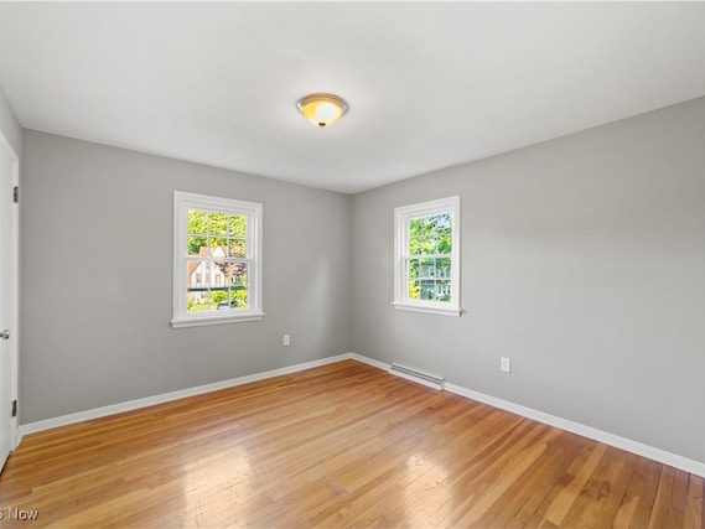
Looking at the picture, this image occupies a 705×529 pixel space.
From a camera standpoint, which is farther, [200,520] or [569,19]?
[200,520]

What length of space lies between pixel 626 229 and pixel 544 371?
4.36 ft

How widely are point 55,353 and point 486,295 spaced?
3906mm

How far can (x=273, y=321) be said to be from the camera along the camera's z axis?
427 cm

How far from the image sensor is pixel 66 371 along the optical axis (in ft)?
9.88

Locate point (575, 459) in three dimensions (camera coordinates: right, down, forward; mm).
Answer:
(1579, 1374, 2337)

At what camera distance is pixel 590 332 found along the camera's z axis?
2.64 metres

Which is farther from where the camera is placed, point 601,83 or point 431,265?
point 431,265

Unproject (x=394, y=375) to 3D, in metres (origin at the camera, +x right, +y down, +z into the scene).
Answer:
(0.53, 1.39, 4.21)

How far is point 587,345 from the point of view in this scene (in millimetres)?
2654

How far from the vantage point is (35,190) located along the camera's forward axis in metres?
2.90

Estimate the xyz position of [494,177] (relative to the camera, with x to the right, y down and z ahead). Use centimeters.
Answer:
(142, -86, 331)

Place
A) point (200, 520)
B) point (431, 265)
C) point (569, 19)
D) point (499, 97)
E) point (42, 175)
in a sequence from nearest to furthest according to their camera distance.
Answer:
point (569, 19)
point (200, 520)
point (499, 97)
point (42, 175)
point (431, 265)

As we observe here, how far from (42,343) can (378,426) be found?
113 inches

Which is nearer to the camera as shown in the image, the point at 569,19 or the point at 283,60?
the point at 569,19

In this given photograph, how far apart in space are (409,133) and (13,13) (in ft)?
7.76

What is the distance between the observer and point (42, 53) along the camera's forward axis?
6.23ft

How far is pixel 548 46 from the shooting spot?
5.66 ft

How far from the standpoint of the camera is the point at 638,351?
2.40 m

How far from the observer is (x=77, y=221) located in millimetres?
3070

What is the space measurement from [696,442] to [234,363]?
13.2 ft

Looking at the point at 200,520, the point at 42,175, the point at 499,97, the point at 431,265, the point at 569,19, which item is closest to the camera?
the point at 569,19

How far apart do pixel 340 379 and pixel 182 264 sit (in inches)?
86.1
